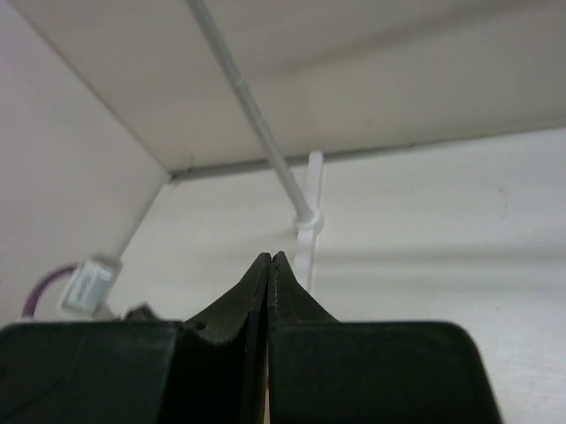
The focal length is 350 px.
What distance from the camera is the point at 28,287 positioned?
0.716m

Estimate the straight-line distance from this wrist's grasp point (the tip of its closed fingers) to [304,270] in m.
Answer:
0.455

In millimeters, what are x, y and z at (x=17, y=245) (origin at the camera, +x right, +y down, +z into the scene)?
(-545, 62, 703)

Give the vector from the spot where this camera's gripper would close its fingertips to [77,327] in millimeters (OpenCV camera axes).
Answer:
(-15, -8, -115)

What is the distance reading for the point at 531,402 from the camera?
38.3 centimetres

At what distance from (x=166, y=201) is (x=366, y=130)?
560 millimetres

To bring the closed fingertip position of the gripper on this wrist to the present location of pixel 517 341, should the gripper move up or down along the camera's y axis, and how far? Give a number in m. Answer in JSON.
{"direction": "down", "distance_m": 0.136}

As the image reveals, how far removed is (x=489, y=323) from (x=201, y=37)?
68.8 cm

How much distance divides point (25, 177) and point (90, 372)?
2.867 feet

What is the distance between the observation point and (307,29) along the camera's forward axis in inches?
23.94

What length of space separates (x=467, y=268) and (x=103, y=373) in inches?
21.82

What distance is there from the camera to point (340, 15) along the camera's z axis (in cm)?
57.5

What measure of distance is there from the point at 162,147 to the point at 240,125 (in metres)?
0.277

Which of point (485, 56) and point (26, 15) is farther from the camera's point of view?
point (26, 15)

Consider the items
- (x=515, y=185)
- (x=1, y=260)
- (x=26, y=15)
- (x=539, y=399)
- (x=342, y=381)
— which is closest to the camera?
(x=342, y=381)

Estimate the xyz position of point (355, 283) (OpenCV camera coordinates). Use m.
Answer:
(0.115, 0.112, 0.563)

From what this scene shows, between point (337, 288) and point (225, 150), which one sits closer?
point (337, 288)

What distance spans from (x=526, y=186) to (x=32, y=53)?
999 mm

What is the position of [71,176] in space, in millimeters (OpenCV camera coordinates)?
(-498, -89, 807)

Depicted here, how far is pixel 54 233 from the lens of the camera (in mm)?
767

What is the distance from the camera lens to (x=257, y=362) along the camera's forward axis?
4.6 centimetres

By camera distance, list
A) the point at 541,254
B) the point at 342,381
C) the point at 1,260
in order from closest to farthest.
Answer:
the point at 342,381 < the point at 541,254 < the point at 1,260

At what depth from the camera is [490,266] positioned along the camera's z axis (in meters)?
0.492

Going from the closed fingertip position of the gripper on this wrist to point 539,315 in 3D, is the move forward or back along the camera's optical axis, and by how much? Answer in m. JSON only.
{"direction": "forward", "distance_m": 0.281}

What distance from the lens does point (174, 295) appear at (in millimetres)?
715

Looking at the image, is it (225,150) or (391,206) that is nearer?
(391,206)

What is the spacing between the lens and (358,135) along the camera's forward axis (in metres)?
0.752
